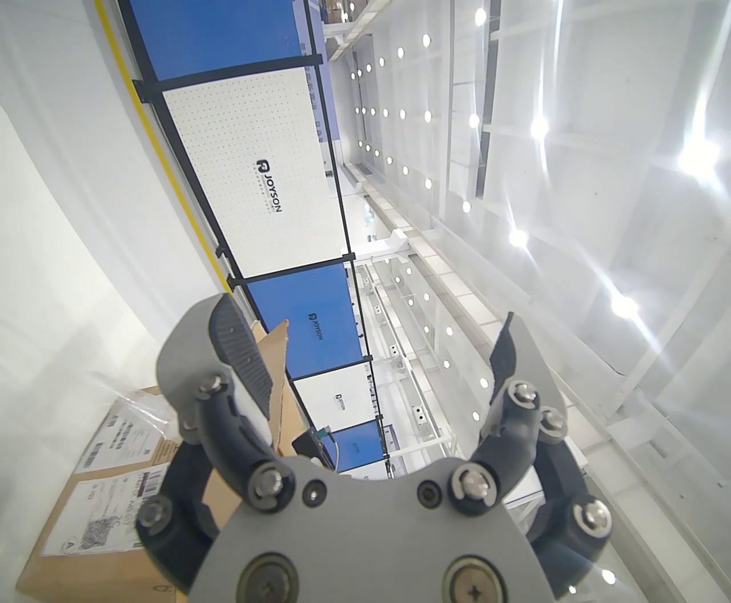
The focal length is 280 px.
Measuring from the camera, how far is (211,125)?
1840 mm

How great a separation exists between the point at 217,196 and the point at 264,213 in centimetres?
36.8

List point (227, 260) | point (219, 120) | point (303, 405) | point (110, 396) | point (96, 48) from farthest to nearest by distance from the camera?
point (303, 405) > point (227, 260) > point (219, 120) > point (96, 48) > point (110, 396)

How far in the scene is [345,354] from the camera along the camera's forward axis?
134.51 inches

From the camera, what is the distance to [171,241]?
1702 millimetres

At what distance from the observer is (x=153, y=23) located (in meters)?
1.448

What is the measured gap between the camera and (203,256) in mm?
2124

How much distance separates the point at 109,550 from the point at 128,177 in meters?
1.867

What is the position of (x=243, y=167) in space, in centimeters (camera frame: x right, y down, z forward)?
(-98.9, -103.1, 204.2)

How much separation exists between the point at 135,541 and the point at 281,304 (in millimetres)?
2754

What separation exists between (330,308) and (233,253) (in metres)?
1.109

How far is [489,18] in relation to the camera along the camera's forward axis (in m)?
4.311

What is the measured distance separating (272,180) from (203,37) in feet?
3.035

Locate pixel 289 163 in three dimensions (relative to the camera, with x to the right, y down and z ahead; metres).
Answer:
(-0.650, -1.083, 2.106)

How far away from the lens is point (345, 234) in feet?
8.455

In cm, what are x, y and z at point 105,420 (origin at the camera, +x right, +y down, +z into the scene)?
(-32.5, 14.5, 30.9)

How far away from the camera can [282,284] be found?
271.5cm

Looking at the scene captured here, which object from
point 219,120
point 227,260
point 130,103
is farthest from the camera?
point 227,260

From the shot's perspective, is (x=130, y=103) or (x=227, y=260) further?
(x=227, y=260)

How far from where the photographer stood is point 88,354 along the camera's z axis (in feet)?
1.098

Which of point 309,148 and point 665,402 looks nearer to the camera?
point 309,148

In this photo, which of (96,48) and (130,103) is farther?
(130,103)

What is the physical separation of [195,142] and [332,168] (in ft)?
3.300
